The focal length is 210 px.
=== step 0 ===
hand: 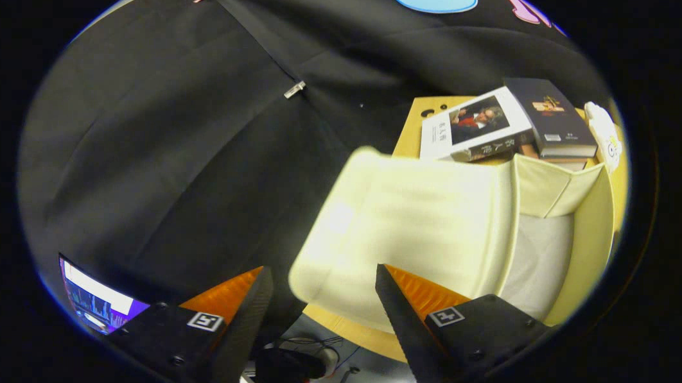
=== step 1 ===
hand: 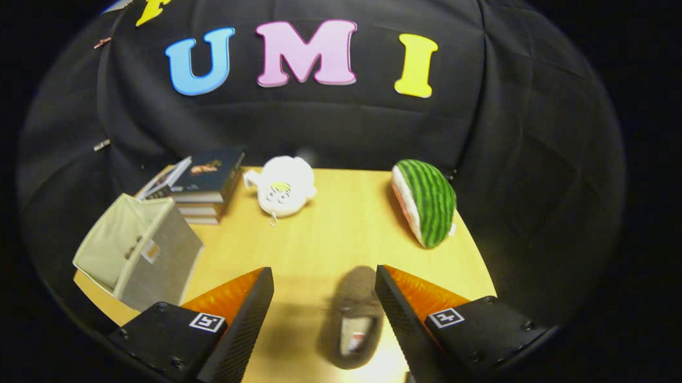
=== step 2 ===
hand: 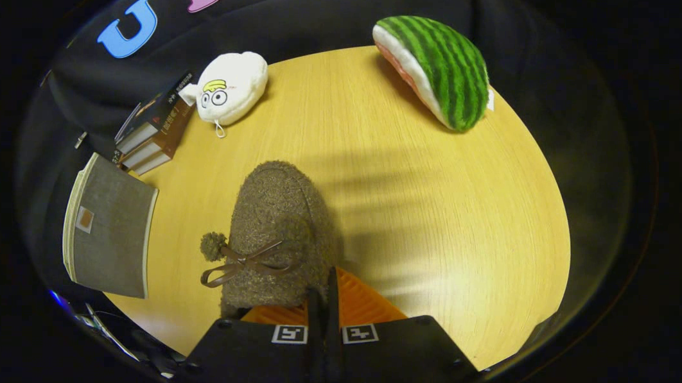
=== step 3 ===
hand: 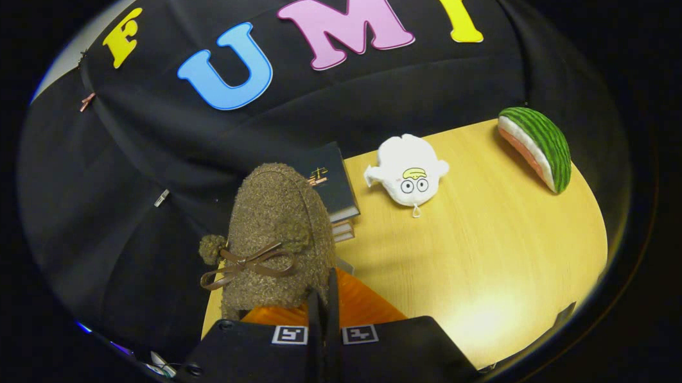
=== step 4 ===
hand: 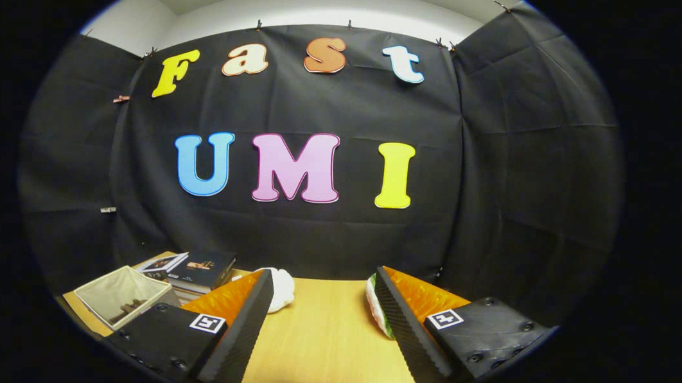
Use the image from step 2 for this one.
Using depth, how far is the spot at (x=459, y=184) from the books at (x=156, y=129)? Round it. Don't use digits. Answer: fifty-one centimetres
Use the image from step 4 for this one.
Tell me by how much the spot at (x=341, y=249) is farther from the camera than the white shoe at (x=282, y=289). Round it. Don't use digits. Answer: thirty-five centimetres
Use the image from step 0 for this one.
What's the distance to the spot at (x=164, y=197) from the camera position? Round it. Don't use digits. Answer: forty-four centimetres
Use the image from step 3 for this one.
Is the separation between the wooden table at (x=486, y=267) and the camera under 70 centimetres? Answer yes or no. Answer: yes
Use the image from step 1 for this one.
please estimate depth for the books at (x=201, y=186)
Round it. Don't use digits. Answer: forty-three centimetres
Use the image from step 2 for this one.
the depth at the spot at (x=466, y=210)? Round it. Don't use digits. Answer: twenty centimetres
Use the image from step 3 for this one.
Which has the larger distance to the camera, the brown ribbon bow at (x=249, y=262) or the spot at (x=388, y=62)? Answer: the spot at (x=388, y=62)
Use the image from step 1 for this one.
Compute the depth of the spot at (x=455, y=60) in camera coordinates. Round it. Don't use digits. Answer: fifty-nine centimetres
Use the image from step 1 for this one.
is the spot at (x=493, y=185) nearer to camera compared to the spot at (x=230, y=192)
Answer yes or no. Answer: no
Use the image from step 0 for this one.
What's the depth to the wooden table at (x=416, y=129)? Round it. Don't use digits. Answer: sixty centimetres
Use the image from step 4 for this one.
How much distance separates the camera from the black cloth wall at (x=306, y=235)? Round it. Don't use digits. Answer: eighty-four centimetres
